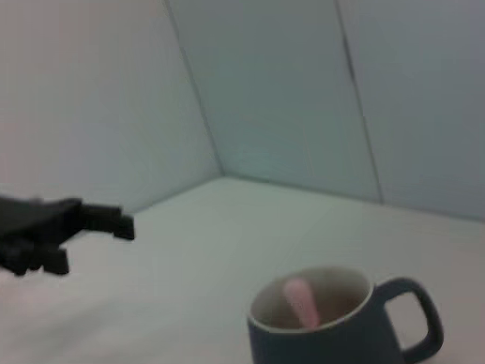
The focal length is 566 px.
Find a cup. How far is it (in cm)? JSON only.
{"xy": [338, 338], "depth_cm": 31.1}
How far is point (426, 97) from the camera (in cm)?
57.6
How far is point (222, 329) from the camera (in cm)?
51.3
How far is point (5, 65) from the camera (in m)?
0.844
